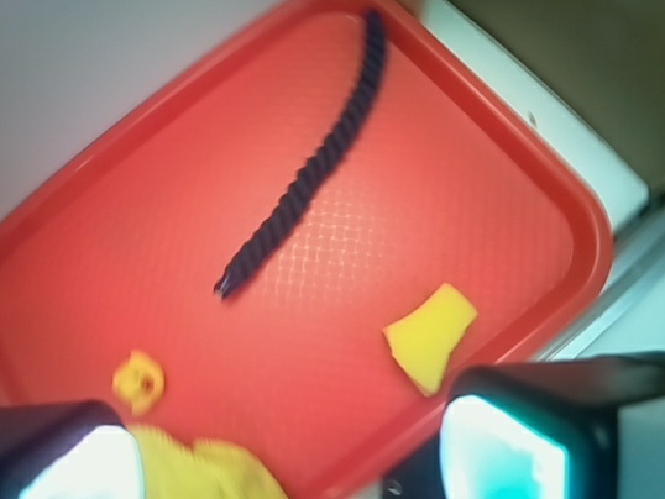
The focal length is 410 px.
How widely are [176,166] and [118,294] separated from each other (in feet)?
0.349

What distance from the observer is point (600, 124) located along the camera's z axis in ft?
1.017

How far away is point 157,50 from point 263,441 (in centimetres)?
29.2

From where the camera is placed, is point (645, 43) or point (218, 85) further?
point (218, 85)

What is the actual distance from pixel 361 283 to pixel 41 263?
0.248 m

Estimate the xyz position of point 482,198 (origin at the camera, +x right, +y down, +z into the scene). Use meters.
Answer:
(0.104, -0.036, 0.292)

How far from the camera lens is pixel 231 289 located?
0.280 m

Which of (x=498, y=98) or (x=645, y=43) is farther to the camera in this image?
(x=498, y=98)

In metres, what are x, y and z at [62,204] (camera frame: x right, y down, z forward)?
(-0.213, -0.036, 0.301)

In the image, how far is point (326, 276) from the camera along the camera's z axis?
11.19 inches

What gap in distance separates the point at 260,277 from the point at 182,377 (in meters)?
0.089

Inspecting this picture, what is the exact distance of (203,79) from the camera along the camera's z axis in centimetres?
31.0

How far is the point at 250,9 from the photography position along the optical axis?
31.0cm

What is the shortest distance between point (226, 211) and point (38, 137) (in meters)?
0.153

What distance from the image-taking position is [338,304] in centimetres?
28.0

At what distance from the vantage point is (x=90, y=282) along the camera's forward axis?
28.9 cm

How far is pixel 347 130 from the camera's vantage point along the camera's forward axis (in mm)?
296

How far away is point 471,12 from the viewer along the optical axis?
1.093 feet

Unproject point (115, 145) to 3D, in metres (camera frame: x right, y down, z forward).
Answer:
(-0.168, -0.082, 0.303)

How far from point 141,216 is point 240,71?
0.452 ft
